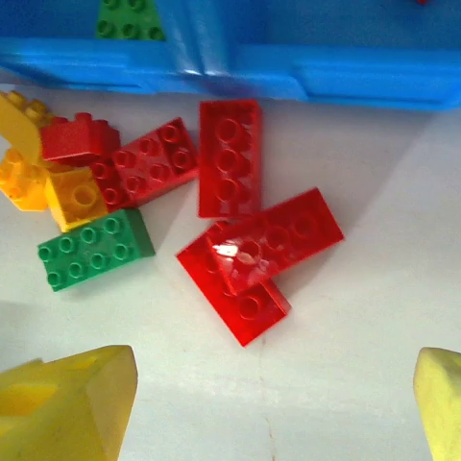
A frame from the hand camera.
Would a rule saying the gripper must be to the left of the green brick at <103, 245>, in the camera's view, be satisfied? No.
If the red lego at <230, 124> shifted slightly left in the frame, would the horizontal distance between the red lego at <230, 124> and the green brick at <103, 245> shrink? Yes.
If the blue tray at <389, 53> is the target, which direction of camera turn would correct the aim, left or right? Right.
Would the blue tray at <389, 53> mostly fit inside a crop of the image's left half? No.
